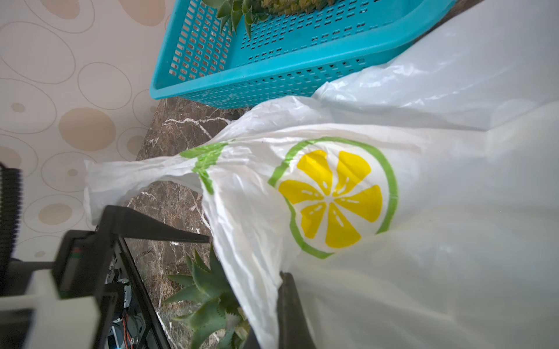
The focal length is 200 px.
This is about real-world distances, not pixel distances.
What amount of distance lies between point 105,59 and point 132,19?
115 millimetres

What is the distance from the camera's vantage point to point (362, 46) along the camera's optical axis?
0.387ft

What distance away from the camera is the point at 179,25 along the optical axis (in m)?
0.309

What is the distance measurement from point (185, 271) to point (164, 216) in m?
0.126

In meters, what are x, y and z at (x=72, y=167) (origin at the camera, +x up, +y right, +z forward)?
(0.015, -0.527, 0.497)

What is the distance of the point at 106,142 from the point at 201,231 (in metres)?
0.437

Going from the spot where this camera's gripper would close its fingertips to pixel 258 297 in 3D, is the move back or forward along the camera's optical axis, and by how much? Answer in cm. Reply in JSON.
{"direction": "back", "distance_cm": 2.0}

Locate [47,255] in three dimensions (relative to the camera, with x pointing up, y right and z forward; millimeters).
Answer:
(-205, -621, 523)

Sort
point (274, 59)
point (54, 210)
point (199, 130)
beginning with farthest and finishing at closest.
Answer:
1. point (54, 210)
2. point (199, 130)
3. point (274, 59)

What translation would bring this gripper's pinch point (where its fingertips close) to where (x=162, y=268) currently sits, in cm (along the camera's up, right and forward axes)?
(-11.2, -21.3, 26.3)

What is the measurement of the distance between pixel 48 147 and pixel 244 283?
655 mm

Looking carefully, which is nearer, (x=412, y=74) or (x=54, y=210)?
(x=412, y=74)

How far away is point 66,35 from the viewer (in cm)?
42.1

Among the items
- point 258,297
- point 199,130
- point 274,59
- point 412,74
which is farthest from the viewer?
point 199,130

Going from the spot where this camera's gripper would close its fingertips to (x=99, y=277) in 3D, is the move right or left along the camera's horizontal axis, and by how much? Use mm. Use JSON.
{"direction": "left", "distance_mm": 130}

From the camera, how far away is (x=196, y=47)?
1.076 feet

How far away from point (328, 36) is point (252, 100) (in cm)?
12.8

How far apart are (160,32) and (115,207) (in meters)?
0.580

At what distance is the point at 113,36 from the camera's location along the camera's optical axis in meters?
0.473

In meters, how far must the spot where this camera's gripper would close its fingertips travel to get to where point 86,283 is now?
0.143

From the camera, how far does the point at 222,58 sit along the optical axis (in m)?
0.359

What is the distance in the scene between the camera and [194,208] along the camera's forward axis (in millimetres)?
343

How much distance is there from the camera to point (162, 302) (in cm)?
33.8

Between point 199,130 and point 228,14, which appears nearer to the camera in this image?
point 228,14

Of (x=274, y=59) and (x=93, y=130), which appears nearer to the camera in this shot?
(x=274, y=59)

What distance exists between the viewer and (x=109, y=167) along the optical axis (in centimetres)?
15.1

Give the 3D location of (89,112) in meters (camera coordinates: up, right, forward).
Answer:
(0.142, -0.473, 0.486)
